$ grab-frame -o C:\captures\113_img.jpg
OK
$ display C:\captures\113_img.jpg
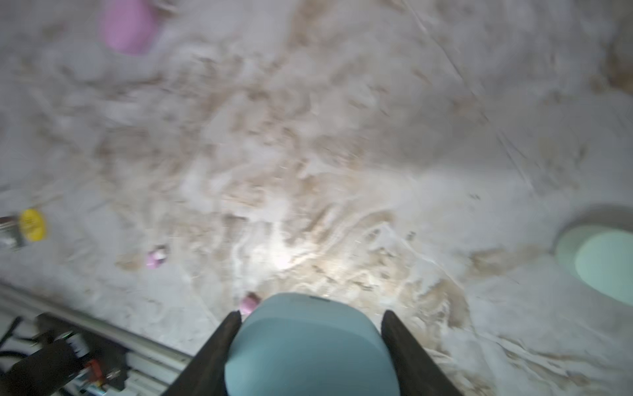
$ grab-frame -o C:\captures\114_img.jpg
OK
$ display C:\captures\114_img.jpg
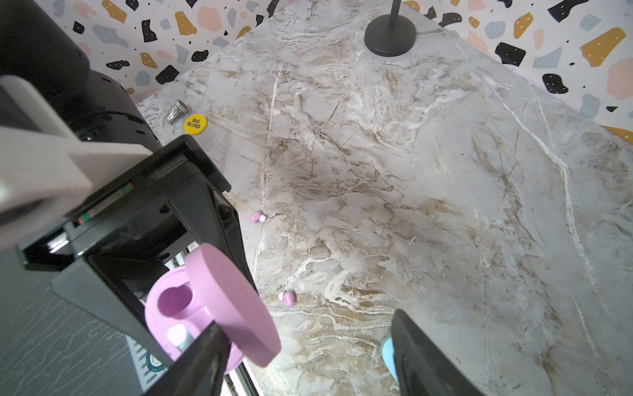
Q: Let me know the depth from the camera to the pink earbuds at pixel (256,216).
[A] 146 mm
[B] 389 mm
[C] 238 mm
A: B
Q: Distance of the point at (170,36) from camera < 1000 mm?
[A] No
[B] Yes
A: B
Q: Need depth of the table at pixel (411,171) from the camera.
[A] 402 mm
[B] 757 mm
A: A
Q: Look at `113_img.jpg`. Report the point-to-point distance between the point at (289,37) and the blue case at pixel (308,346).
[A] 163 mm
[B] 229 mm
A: B
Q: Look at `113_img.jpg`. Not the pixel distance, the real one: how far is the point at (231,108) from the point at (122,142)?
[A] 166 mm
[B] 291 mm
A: A
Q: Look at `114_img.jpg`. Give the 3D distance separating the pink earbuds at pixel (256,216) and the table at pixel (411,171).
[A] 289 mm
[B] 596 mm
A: A
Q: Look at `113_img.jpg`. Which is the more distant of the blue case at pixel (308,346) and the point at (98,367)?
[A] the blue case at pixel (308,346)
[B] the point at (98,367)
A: B
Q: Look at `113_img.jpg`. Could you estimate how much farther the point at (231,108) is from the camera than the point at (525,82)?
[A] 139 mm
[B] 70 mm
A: B
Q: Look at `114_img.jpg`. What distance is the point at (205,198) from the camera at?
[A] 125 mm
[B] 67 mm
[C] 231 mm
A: A
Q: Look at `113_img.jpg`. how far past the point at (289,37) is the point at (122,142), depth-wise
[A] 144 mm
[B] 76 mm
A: B
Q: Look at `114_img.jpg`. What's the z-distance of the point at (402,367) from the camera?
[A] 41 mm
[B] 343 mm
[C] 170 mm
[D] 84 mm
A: D
